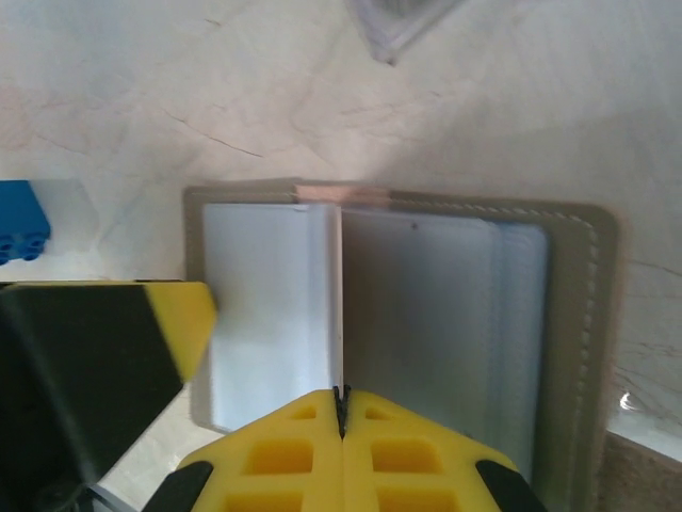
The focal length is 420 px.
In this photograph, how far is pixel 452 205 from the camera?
11.5 centimetres

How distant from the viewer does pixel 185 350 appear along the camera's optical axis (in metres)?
0.14

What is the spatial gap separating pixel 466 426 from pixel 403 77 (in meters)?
0.10

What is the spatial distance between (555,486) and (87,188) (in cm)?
24.4

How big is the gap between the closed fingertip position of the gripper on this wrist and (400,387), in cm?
4.1

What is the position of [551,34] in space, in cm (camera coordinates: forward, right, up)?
(9.5, 4.9, 5.1)

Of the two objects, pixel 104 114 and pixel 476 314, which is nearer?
pixel 476 314

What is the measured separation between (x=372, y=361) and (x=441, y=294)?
0.107 feet

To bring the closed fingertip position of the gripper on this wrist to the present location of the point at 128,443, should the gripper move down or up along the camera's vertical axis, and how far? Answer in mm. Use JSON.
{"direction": "down", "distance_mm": 20}

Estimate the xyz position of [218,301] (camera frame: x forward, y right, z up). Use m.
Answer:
(0.168, -0.047, -0.018)

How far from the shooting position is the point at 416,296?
0.399 ft

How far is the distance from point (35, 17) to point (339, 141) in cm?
20.7

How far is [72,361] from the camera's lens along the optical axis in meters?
0.12

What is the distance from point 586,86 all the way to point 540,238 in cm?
3.5

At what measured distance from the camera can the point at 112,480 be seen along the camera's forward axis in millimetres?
275

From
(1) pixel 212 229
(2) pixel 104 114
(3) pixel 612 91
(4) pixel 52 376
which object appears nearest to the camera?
(3) pixel 612 91

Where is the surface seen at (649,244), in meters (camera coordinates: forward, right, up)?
(0.092, 0.069, 0.003)

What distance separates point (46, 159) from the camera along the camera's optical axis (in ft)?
0.80

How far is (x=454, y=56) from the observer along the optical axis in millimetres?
108

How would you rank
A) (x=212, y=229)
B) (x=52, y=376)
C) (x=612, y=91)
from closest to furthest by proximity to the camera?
1. (x=612, y=91)
2. (x=52, y=376)
3. (x=212, y=229)

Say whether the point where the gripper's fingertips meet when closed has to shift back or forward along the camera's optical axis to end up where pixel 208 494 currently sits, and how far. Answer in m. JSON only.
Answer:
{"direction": "back", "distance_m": 0.037}

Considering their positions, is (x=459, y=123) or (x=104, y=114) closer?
(x=459, y=123)

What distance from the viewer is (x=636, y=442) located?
0.328 ft

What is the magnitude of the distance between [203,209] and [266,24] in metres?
0.07

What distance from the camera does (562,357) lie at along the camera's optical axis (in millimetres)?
106

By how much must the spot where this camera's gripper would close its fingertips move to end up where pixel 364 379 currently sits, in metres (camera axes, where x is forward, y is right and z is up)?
(0.043, 0.008, -0.004)

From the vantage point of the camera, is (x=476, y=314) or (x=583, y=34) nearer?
(x=583, y=34)
